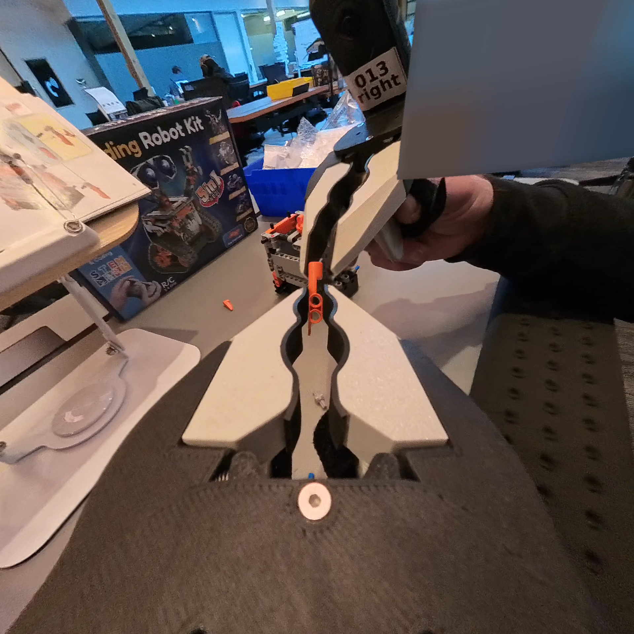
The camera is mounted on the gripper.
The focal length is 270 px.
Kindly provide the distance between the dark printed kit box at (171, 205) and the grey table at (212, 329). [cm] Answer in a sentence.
Taking depth into account, the dark printed kit box at (171, 205) and the grey table at (212, 329) are 21.0 centimetres apart.

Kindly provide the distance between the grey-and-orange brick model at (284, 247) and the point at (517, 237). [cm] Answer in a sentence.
Taking depth into account, the grey-and-orange brick model at (284, 247) and the point at (517, 237) are 24.4 centimetres apart.

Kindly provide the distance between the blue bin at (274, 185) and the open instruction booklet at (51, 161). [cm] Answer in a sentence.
Taking depth into account, the blue bin at (274, 185) and the open instruction booklet at (51, 161) are 36.5 centimetres apart.

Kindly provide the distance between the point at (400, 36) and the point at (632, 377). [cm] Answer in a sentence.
Taking depth into account, the point at (400, 36) and the point at (632, 377) are 136.8 centimetres apart.

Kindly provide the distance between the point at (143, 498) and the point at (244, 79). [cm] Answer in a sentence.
Taking depth into account, the point at (143, 498) and the point at (244, 79) are 480.9 centimetres apart.

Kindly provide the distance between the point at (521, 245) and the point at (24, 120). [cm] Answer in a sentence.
Taking depth into account, the point at (521, 245) and the point at (24, 120) are 45.5 centimetres apart.

